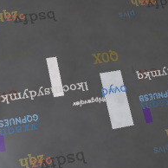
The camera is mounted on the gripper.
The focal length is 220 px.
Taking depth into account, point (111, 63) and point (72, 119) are 139 mm apart.
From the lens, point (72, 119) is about 403 mm away.
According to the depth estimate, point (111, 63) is 454 mm from the camera.
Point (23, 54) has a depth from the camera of 418 mm.
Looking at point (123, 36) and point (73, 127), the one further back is point (123, 36).
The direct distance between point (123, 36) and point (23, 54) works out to 207 mm.
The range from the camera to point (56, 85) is 416 mm.
